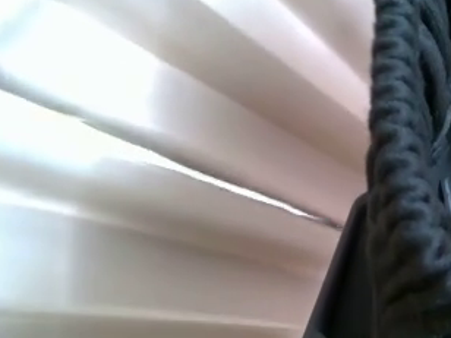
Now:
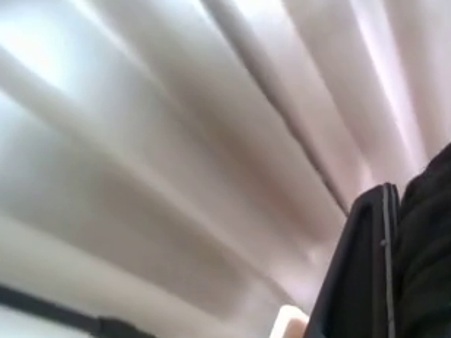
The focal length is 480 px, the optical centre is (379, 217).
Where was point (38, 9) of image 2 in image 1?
out of view
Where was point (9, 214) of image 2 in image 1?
out of view
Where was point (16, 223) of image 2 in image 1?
out of view
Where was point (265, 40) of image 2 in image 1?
[195, 131]
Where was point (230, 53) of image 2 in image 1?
[166, 163]
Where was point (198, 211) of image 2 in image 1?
[217, 313]
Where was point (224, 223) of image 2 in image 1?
[249, 309]
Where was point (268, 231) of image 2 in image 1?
[297, 292]
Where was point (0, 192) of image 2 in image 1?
out of view
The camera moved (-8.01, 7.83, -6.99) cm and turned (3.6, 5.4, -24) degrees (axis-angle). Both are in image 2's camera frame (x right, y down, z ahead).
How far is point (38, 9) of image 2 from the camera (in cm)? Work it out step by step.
Same point in image 1: out of view, so can't triangulate
Estimated depth ≈ 49.3 cm
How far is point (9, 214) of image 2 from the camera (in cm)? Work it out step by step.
Same point in image 1: out of view, so can't triangulate
Estimated depth ≈ 58.4 cm
